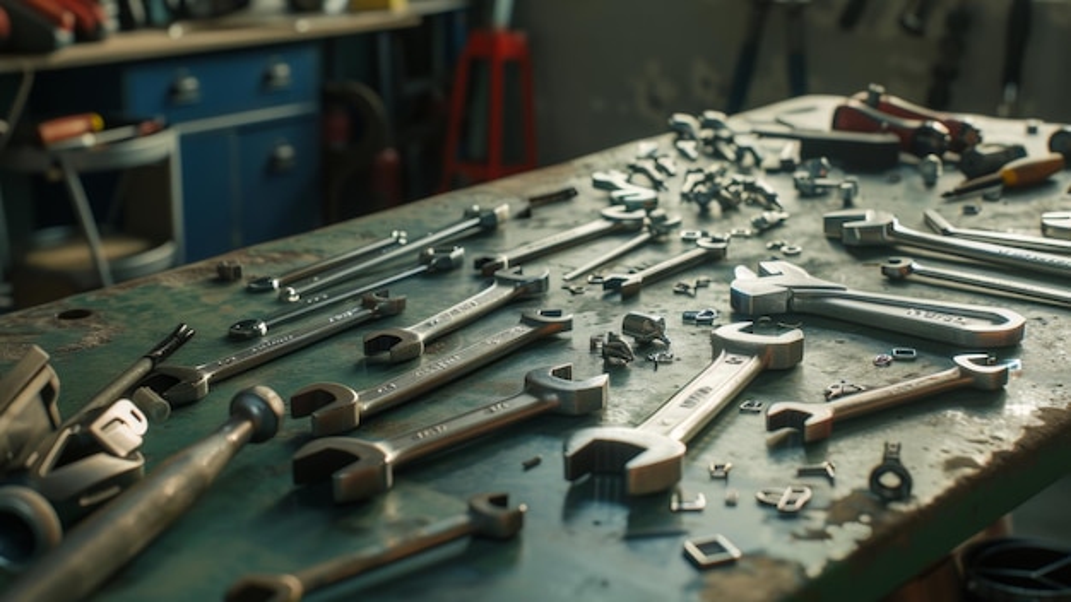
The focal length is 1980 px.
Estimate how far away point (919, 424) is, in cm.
137.3
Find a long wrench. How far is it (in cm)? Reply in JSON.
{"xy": [420, 443], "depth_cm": 132.1}
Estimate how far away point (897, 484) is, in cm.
129.0
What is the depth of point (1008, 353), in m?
1.477
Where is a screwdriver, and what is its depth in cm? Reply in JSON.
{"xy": [1011, 175], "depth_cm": 189.5}
